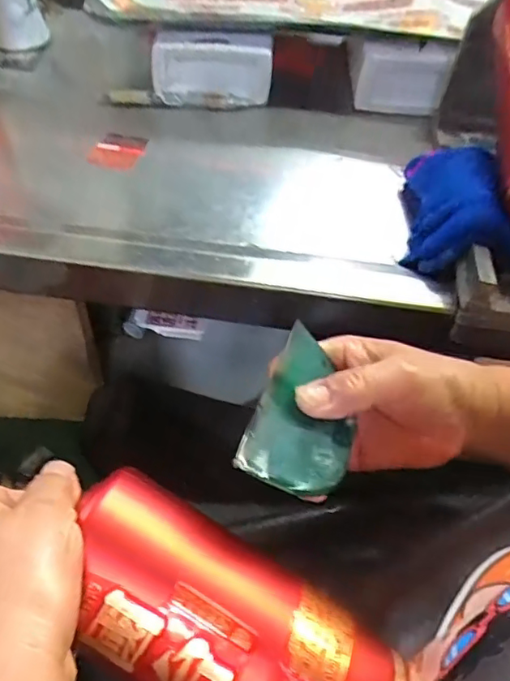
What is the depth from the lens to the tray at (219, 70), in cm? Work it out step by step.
Opposite edges: (150, 69), (272, 71)
Actual span parallel to the image plane: about 11.1 cm
Span in pixels = sqrt((272 - 150)^2 + (71 - 69)^2) = 122 px
Focal length: about 550 px
Depth = focal length * actual span / span in pixels = 550 * 11.1 / 122 = 50.0 cm
